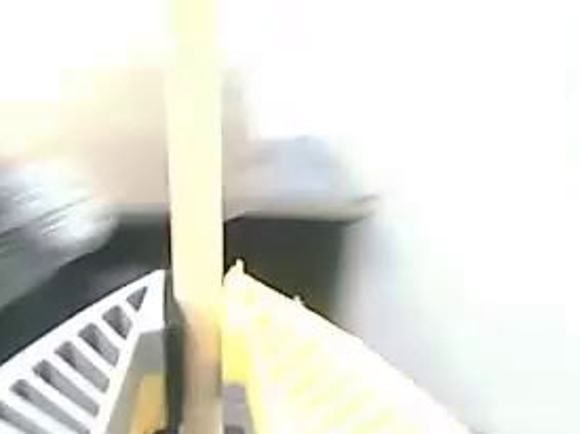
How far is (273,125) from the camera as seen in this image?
160.7 centimetres

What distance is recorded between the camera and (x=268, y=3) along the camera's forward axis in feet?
5.138

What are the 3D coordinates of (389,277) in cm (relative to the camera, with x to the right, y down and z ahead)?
(15.9, 9.6, 157.7)

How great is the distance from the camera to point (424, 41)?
142.4 cm

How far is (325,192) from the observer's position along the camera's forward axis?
148.0 centimetres

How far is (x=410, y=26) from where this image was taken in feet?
4.709

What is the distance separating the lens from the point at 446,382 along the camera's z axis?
5.104 ft

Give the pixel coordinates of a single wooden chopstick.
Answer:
(192,114)

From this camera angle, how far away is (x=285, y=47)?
1570 mm

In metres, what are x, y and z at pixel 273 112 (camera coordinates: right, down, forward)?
(-0.028, -0.175, 1.605)

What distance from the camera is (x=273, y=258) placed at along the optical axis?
1496 millimetres
